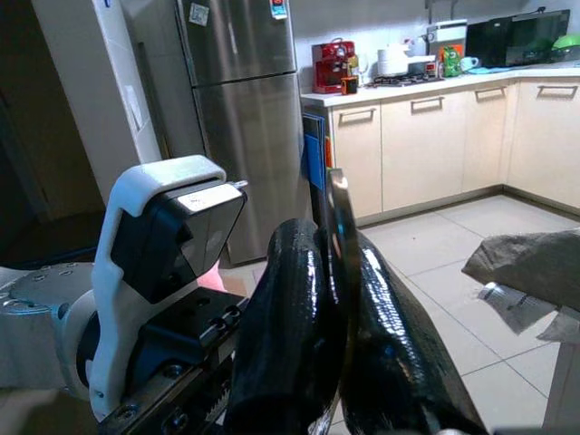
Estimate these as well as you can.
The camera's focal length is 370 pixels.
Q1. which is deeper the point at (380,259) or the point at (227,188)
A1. point at (227,188)

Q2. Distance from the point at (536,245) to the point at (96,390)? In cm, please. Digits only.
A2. 45.5

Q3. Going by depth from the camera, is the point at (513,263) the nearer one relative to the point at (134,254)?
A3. No

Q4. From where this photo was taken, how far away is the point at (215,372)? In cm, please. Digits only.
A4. 13.1

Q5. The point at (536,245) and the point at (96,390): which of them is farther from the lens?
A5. point at (536,245)

